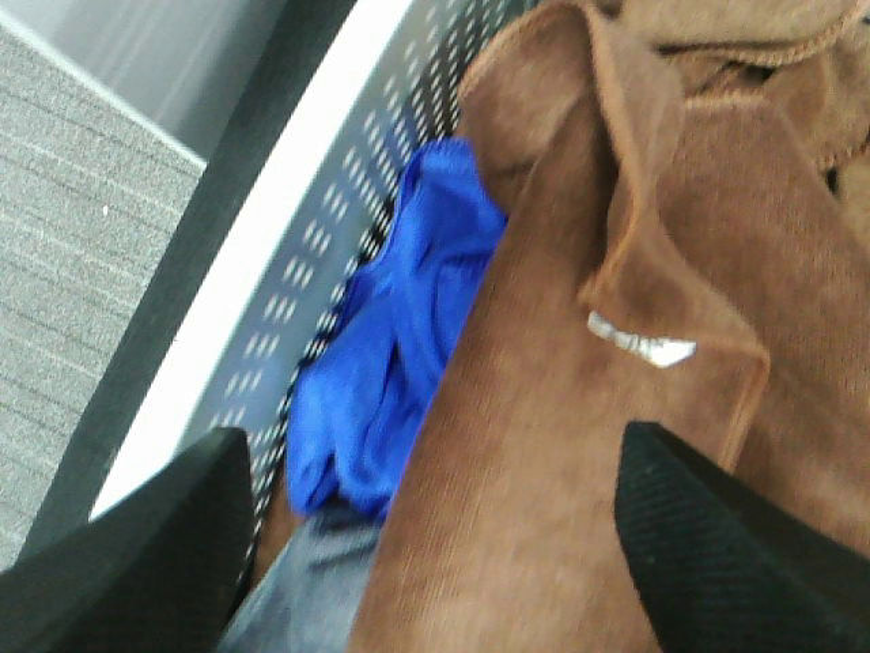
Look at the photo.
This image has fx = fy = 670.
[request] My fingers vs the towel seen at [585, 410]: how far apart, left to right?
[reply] Right by 4.7 cm
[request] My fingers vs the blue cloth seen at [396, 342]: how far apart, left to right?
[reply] Left by 1.1 cm
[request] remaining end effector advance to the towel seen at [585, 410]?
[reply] 7.6 cm
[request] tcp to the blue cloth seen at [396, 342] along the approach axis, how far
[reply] 10.7 cm
